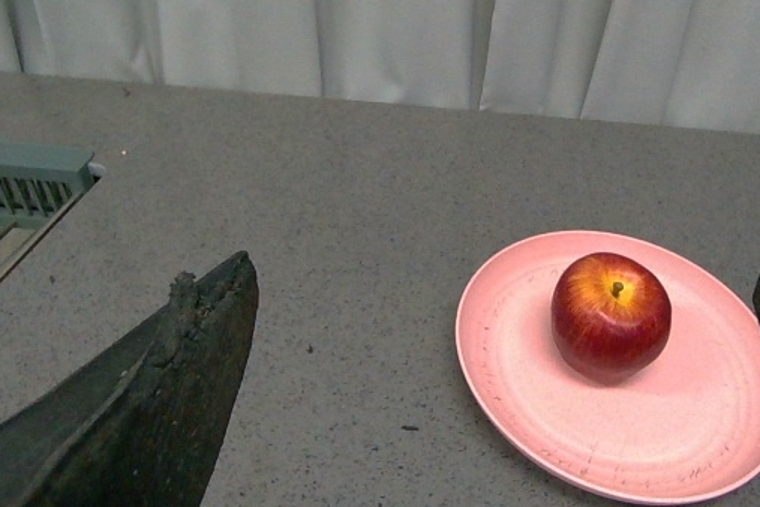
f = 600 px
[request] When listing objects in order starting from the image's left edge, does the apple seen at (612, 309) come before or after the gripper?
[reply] After.
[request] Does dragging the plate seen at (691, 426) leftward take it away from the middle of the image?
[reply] No.
